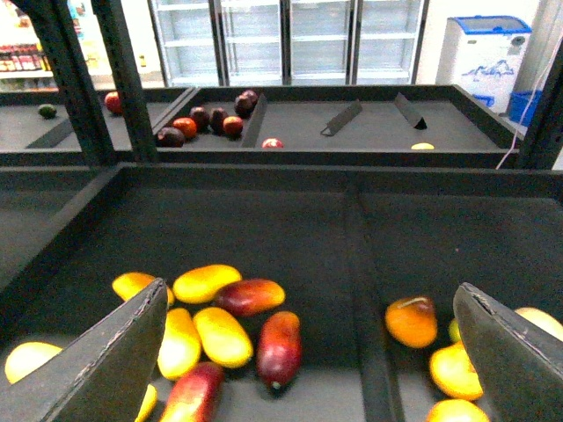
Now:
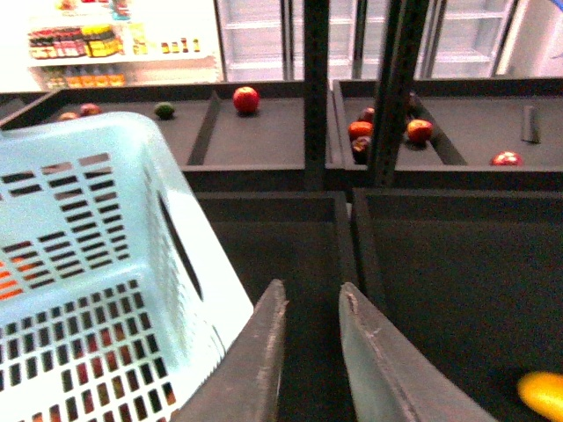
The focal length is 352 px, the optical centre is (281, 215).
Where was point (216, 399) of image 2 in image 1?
on the gripper
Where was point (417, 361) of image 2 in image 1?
on the gripper
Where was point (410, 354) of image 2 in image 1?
on the gripper
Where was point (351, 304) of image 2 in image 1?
on the gripper
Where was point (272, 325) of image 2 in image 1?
on the gripper
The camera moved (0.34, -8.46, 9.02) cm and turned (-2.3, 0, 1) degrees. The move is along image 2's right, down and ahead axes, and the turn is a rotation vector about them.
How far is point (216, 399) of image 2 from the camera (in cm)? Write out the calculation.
Same point in image 1: it moves with the camera, so can't triangulate
Estimated depth ≈ 5.9 cm
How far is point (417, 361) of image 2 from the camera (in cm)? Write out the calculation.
Same point in image 1: it moves with the camera, so can't triangulate
Estimated depth ≈ 6.8 cm
